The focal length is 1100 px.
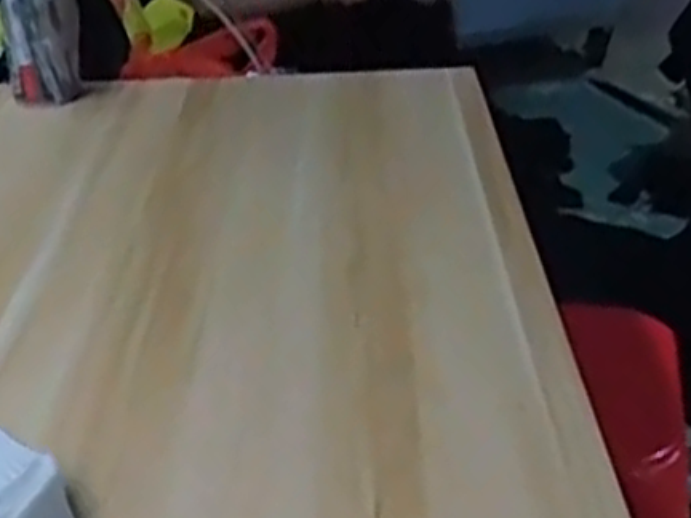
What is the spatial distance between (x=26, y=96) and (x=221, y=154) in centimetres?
28.1

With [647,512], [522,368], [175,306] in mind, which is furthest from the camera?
[647,512]

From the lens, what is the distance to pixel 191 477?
0.636 m

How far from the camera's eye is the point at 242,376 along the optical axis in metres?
0.736

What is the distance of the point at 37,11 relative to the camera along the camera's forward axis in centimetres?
118.3

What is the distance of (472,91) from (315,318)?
0.463 m

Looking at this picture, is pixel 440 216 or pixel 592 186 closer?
pixel 440 216

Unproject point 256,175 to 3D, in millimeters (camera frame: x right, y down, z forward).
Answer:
(-86, -81, 1061)

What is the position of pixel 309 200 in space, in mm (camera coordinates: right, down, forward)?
(-33, -53, 1006)

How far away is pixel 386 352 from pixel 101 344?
20.3cm

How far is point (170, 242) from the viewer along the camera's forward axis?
906mm

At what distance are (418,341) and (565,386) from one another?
113mm

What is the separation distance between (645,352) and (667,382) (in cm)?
3.8

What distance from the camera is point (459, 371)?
72.8 cm

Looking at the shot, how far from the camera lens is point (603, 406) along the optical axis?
1.152 m

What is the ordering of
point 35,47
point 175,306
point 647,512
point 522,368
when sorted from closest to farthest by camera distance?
point 522,368 < point 175,306 < point 647,512 < point 35,47

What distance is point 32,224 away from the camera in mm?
963

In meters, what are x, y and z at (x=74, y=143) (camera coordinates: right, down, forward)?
(-0.285, -0.122, 1.144)

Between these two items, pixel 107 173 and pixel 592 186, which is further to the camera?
pixel 592 186

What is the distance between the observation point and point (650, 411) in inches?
44.26

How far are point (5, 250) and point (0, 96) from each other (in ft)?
1.313

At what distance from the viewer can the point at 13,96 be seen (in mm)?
1243
